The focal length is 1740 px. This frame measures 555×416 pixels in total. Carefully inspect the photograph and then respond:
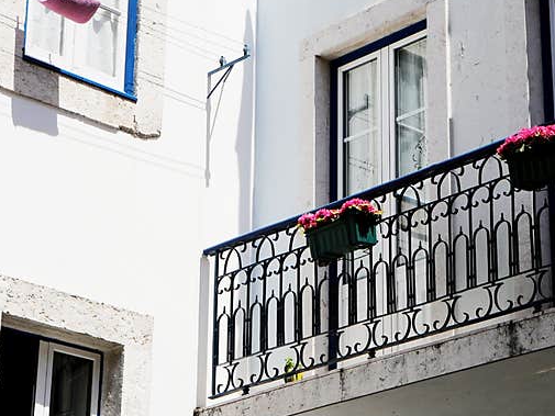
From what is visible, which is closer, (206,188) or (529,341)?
(529,341)

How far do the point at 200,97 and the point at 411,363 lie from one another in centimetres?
269

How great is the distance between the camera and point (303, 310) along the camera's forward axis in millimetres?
10241

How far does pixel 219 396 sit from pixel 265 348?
0.46 meters

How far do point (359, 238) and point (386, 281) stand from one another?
65cm

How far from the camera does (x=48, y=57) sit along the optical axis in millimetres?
10089

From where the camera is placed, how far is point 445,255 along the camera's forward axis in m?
9.50

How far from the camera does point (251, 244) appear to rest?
10.5 meters

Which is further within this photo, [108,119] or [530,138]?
[108,119]

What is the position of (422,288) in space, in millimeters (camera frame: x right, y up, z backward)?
(817, -452, -9785)

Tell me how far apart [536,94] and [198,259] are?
2.30m

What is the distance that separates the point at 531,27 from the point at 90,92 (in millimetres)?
2582

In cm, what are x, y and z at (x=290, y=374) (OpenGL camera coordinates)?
(7, -92, -964)

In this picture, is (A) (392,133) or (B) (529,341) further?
(A) (392,133)

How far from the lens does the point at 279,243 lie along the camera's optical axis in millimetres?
10608

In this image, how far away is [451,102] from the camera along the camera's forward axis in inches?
392

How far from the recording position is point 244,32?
446 inches

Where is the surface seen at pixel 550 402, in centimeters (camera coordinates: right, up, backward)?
(138, -99, -880)

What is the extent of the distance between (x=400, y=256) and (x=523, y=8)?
1586mm

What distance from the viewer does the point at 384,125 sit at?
10.5 metres

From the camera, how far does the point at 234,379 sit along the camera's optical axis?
1030 centimetres
